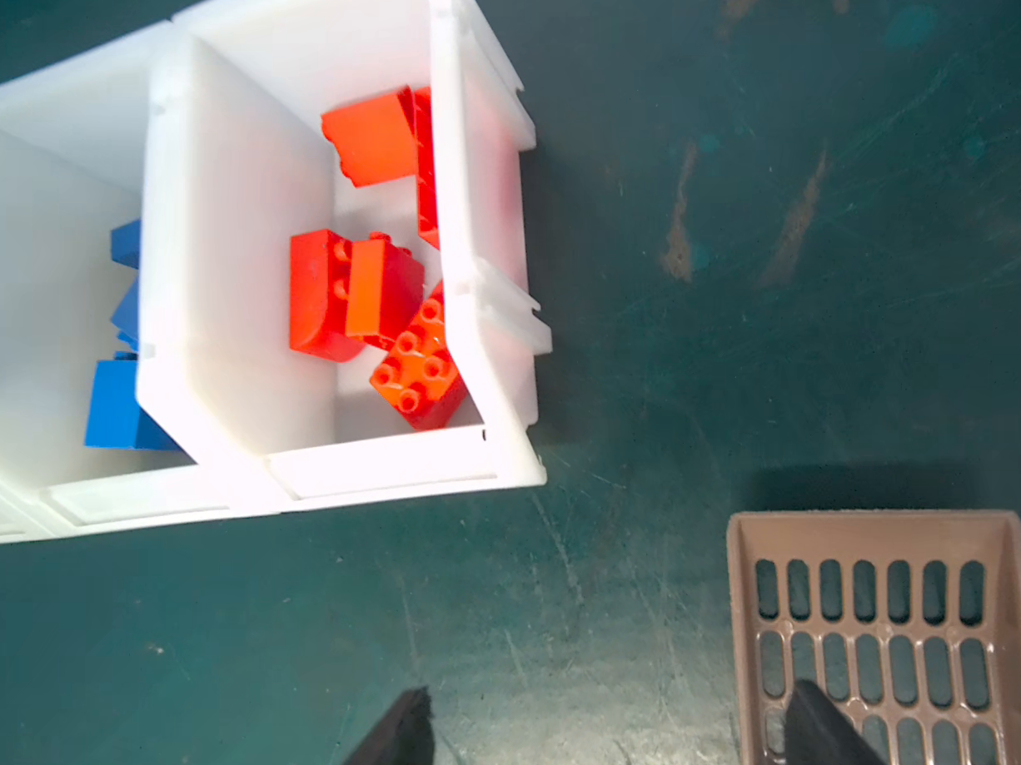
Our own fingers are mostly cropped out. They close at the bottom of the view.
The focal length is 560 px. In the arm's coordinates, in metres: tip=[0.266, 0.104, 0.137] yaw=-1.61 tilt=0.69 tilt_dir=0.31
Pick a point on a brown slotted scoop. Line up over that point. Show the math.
Brown slotted scoop: at (892, 630)
Spot straight below the gripper: (680, 598)
Error right in the picture ≈ 0.073 m
Error up in the picture ≈ -0.008 m
Picture right, in the arm's axes = (cos(yaw), sin(yaw)) = (cos(-1.61), sin(-1.61)) = (-0.039, -0.999)
Picture up, in the arm's axes = (-sin(yaw), cos(yaw)) = (0.999, -0.039)
Move = error right * picture right + error up * picture up = 0.073 * (-0.039, -0.999) + (-0.008) * (0.999, -0.039) = (-0.011, -0.073) m
Target = tip + move = (0.266, 0.104) + (-0.011, -0.073) = (0.255, 0.031) m
Distance to move = sqrt((-0.011)^2 + (-0.073)^2) = 0.074 m
Already lined up (within 0.02 m)? 0.074 >= 0.02, so no
